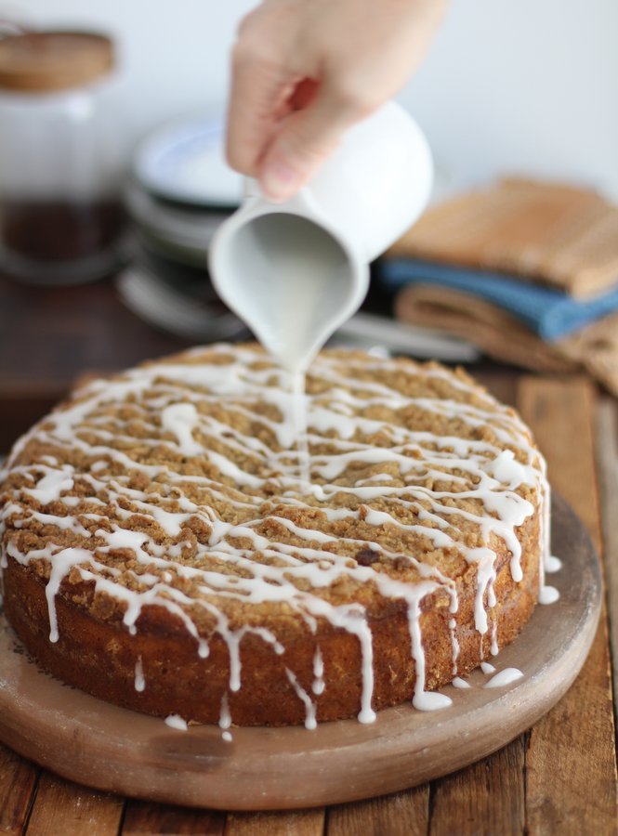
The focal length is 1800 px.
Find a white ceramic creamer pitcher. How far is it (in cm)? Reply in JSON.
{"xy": [322, 238], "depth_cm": 63.5}
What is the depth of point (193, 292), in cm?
92.1
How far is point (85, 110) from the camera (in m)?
0.915
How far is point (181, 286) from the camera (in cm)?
93.1
